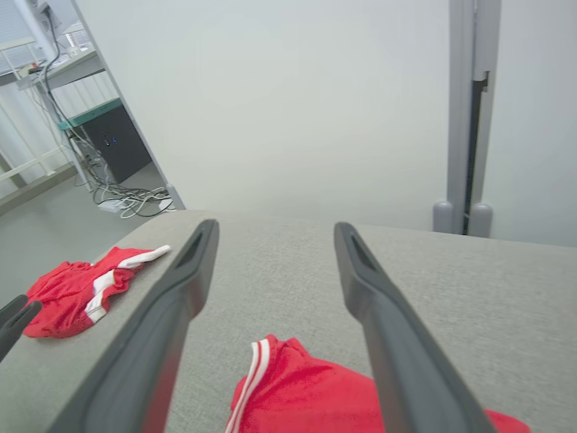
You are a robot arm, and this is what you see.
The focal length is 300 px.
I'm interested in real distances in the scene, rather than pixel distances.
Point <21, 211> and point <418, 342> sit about 3168 mm from each other.
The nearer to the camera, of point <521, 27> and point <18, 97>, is point <521, 27>.
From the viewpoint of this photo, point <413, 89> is 526 mm away.
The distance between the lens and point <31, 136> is 2550 mm.
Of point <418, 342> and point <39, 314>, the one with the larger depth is point <39, 314>.
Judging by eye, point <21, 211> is 2304 mm from the camera.
